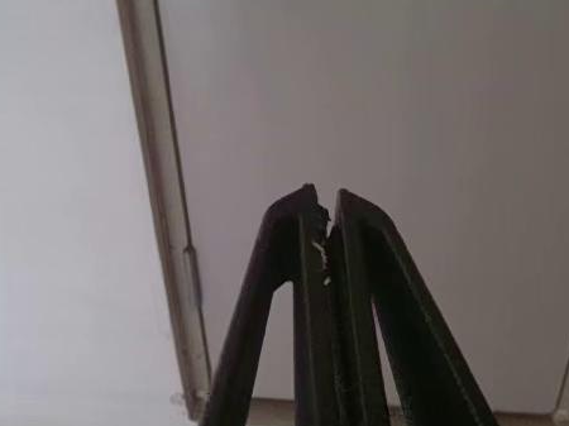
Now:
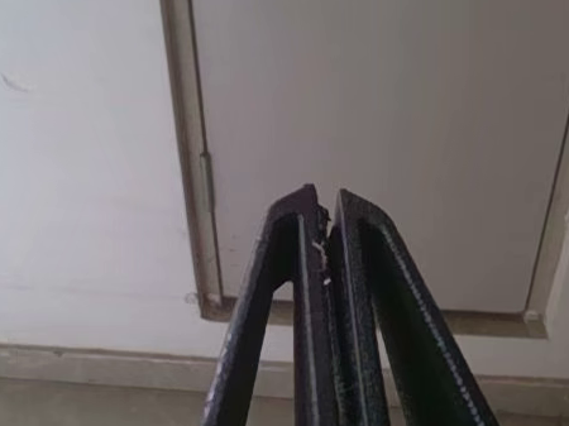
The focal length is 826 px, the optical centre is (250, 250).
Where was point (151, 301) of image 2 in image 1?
[132, 401]
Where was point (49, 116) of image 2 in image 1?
[9, 211]
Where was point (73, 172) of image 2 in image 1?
[39, 269]
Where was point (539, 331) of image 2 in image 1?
out of view
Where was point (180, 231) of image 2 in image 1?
[163, 331]
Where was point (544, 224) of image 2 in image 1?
out of view
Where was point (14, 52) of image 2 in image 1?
out of view
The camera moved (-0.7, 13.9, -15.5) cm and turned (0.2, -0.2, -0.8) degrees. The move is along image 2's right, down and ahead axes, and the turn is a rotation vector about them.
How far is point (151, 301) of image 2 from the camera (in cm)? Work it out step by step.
In image 1: (132, 401)
Lens distortion: small
Without the rotation = (132, 401) rotated by (-0.2, 0.2, 0.8) degrees = (133, 402)
Parallax in y = 402 - 301 = 101 px
Pixels from centre = 402 - 250 = 152 px
Depth = (focal length × move down - pixels from centre × move ahead) / parallax = (826 × 13.9 - 152 × (-15.5)) / 101 = (11481.4 - (-2356)) / 101 = 13837.4 / 101 = 137.0 cm
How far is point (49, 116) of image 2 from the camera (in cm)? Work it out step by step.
In image 1: (9, 211)
Lens distortion: small
Without the rotation = (9, 211) rotated by (-0.2, 0.2, 0.8) degrees = (13, 211)
Parallax in y = 211 - 116 = 95 px
Pixels from centre = 211 - 250 = -39 px
Depth = (focal length × move down - pixels from centre × move ahead) / parallax = (826 × 13.9 - (-39) × (-15.5)) / 95 = (11481.4 - 604.5) / 95 = 10876.9 / 95 = 114.5 cm
